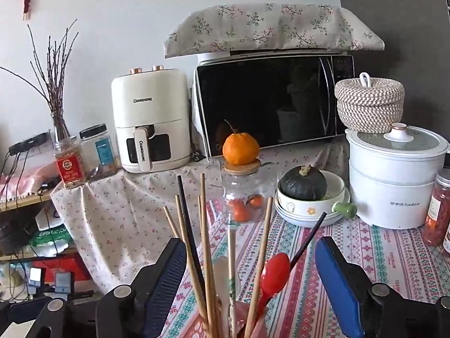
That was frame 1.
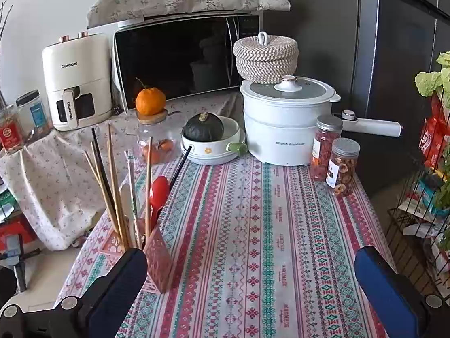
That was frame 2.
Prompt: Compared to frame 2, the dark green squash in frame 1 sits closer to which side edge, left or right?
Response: right

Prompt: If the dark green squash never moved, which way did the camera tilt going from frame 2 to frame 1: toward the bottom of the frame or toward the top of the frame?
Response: toward the top of the frame

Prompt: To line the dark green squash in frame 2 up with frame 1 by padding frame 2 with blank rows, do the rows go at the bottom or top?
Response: top

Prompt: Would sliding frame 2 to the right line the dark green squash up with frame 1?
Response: yes

